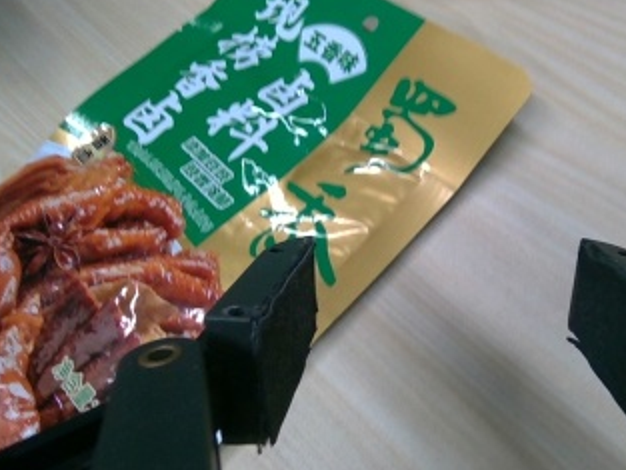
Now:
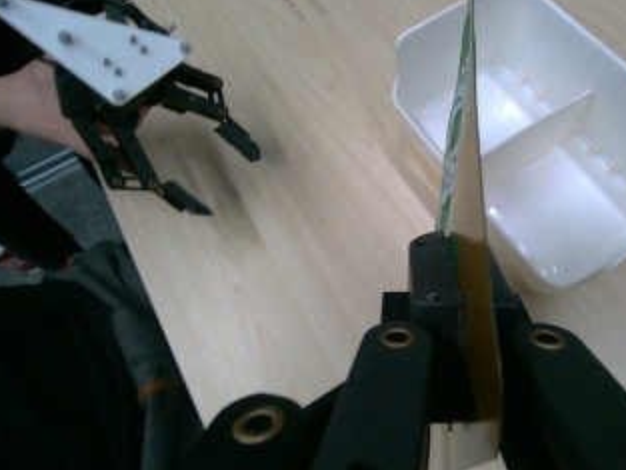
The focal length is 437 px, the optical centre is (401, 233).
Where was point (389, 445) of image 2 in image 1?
on the gripper
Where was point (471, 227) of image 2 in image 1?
moved
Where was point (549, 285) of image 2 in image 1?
out of view
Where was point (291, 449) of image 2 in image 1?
on the gripper
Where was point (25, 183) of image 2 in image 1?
out of view
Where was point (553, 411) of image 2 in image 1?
on the gripper
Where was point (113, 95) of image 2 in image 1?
out of view
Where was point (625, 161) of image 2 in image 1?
out of view
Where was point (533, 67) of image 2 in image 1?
out of view
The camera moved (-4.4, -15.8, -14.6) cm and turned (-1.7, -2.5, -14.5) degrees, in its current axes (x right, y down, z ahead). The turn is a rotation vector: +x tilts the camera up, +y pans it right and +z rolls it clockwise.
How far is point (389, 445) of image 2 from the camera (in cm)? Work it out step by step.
Match in image 1: it moves with the camera, so can't triangulate
Estimated depth: about 4.9 cm
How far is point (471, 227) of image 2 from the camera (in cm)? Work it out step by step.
Match in image 1: it moved, so can't triangulate
Estimated depth: about 8.4 cm
